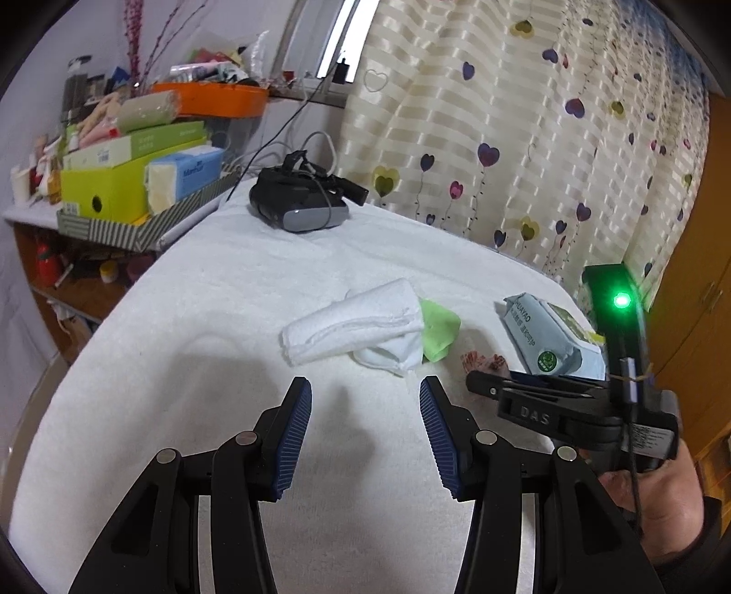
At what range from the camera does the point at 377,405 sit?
0.665ft

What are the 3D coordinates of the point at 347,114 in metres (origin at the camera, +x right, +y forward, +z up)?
(-0.035, 0.469, 0.396)

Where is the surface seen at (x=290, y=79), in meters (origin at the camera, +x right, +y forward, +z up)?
(-0.200, 0.547, 0.622)

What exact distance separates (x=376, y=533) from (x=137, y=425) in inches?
6.41

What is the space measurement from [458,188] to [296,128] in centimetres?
45.4

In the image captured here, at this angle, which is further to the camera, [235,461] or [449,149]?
[449,149]

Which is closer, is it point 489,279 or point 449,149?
point 489,279

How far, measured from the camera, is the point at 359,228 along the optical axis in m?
0.436

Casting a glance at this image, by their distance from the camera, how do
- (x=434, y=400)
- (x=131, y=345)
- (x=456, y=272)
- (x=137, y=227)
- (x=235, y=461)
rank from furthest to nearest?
(x=456, y=272), (x=137, y=227), (x=131, y=345), (x=434, y=400), (x=235, y=461)

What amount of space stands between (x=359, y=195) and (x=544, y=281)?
1.519 ft

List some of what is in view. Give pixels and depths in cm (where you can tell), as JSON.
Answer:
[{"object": "lime-green box", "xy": [105, 191]}, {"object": "orange tray", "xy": [215, 98], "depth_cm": 39.7}, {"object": "cream striped curtain", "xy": [525, 136], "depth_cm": 52.0}, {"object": "blue tissue pack", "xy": [187, 173], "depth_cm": 30.0}]

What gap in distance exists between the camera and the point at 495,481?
0.056m

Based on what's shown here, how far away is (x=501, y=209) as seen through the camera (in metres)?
0.656

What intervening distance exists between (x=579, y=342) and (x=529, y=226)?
2.053 feet

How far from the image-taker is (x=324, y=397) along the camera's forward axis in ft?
0.637

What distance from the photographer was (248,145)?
24.47 inches

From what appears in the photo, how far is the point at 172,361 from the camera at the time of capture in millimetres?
171

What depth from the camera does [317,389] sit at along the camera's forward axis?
7.78 inches
